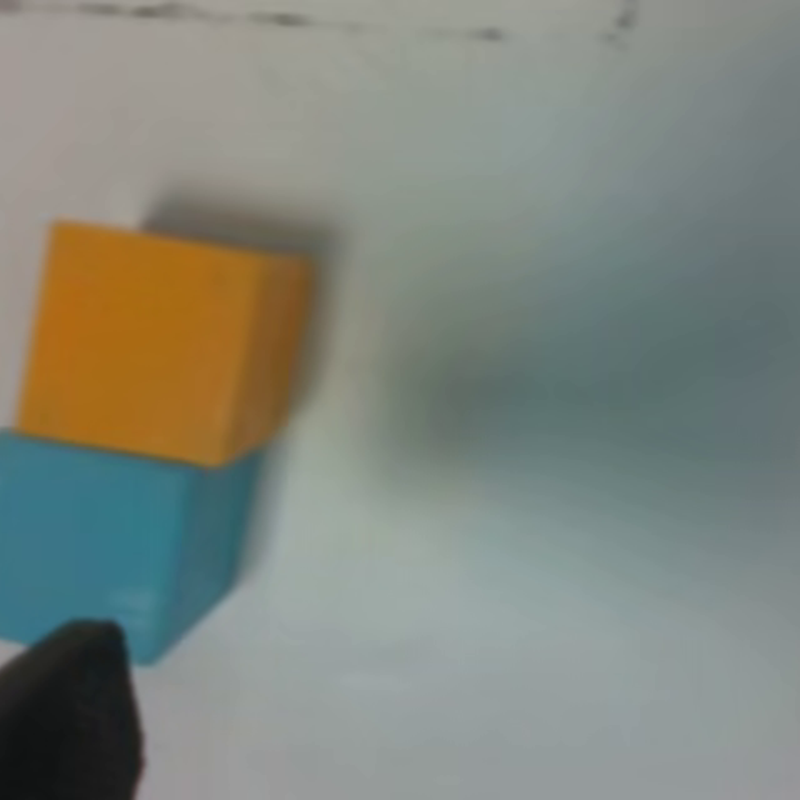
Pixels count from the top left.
Is the blue block left or right of the gripper, and by how much? Answer: 80 millimeters to the left.
Compute the lateral displacement of the small orange matte cube from the center of the fingertips. Answer: 67 millimeters to the left.
Distance from the jaw tips to the blue block along the approach axis? Answer: 67 millimeters.
vertical distance from gripper axis to the small orange matte cube (gripper frame)? Answer: 12 millimeters up.
